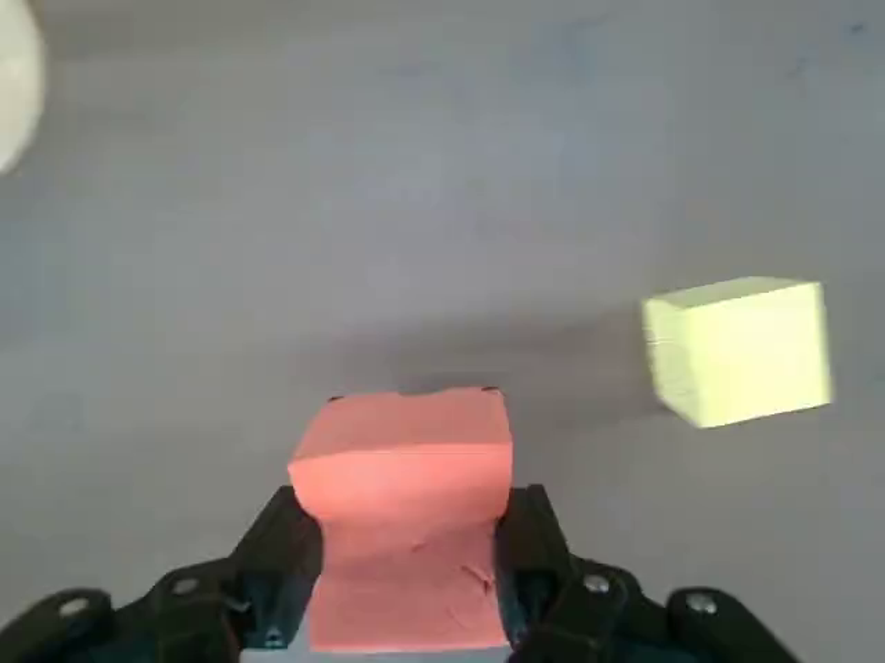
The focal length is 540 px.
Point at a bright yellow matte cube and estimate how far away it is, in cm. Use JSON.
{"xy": [736, 346], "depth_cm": 25.0}
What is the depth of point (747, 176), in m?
0.296
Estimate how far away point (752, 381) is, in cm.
25.2
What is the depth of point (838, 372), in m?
0.312
